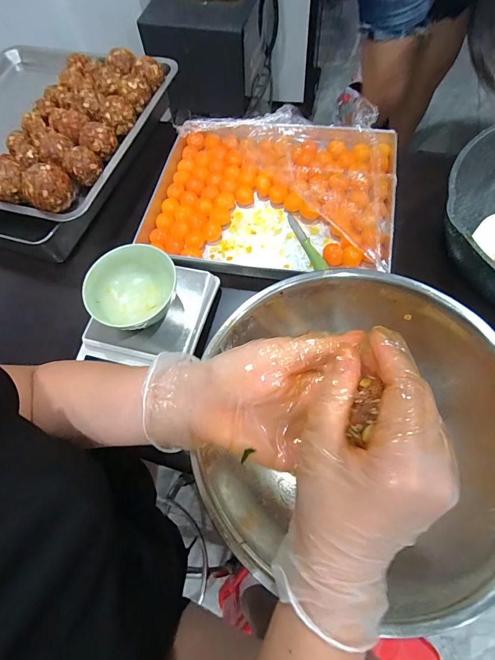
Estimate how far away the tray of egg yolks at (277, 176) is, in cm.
55.2
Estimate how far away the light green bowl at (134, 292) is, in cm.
44.0
